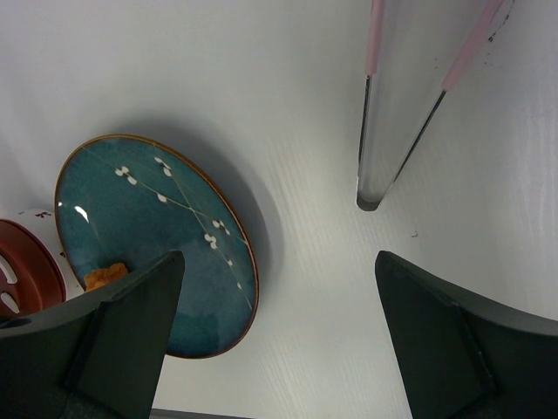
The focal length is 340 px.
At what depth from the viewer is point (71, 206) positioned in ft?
1.035

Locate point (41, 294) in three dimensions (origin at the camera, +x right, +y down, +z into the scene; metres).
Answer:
(-0.229, 0.077, 0.321)

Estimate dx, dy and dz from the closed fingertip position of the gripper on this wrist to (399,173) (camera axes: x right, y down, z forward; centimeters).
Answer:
(7.6, -4.5, 6.8)

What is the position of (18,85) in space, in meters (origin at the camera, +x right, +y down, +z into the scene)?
(-0.246, -0.119, 0.314)

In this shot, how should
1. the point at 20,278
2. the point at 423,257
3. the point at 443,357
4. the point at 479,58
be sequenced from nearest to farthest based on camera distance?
1. the point at 443,357
2. the point at 479,58
3. the point at 423,257
4. the point at 20,278

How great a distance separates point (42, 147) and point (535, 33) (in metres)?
0.401

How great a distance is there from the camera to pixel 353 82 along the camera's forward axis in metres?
0.209

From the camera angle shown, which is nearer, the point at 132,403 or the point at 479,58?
the point at 132,403

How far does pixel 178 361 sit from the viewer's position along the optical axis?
379 mm

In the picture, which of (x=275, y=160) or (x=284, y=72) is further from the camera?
(x=275, y=160)

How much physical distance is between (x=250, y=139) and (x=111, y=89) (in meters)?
0.130

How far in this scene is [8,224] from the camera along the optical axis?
0.311 meters

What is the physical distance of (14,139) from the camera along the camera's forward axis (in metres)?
0.345

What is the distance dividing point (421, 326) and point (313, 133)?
0.512 feet

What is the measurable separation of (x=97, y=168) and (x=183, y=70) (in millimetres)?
116

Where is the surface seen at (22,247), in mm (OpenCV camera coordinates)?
(-242, 32, 313)

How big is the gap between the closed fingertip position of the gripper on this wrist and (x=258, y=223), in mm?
124

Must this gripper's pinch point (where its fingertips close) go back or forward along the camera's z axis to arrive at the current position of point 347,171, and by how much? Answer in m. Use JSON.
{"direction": "forward", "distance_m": 0.081}

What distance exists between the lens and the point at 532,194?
0.195 meters

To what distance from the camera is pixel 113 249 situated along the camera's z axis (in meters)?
0.334

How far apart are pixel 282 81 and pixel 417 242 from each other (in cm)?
14.0

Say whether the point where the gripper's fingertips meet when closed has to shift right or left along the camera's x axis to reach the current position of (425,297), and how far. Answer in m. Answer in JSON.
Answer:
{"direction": "right", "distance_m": 0.043}

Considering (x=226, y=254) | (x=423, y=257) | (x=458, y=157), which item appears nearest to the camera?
(x=458, y=157)

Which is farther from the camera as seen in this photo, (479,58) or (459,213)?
(459,213)

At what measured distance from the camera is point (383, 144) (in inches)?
8.48

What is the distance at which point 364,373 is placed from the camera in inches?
11.34

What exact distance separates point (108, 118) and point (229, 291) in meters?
0.180
